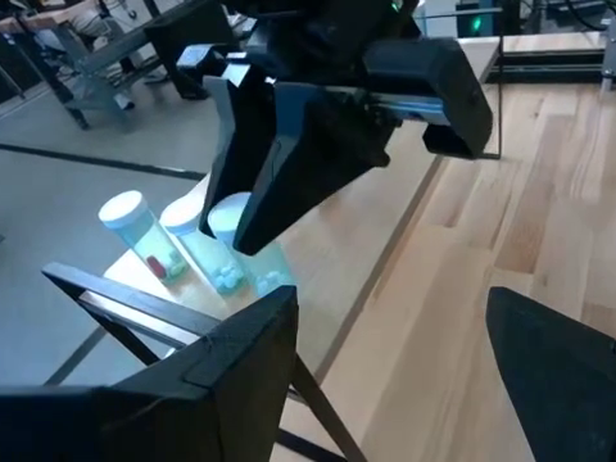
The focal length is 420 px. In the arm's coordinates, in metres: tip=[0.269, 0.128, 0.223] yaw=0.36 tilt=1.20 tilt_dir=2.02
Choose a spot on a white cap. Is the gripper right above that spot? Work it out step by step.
White cap: pixel (125, 207)
Going straight down, the gripper lands: below the picture
Error right in the picture ~ -0.164 m
Error up in the picture ~ 0.125 m
Picture right, in the arm's axes = (cos(yaw), sin(yaw)) = (cos(0.36), sin(0.36)) = (0.936, 0.352)
Picture up, in the arm's axes = (-sin(yaw), cos(yaw)) = (-0.352, 0.936)
Move = error right * picture right + error up * picture up = -0.164 * (0.936, 0.352) + 0.125 * (-0.352, 0.936) = (-0.198, 0.059) m
Goal = tip + move = (0.269, 0.128) + (-0.198, 0.059) = (0.071, 0.187) m
Length of the move = sqrt((-0.198)**2 + 0.059**2) = 0.207 m
Lined up (within 0.02 m)? 0.207 >= 0.02, so no
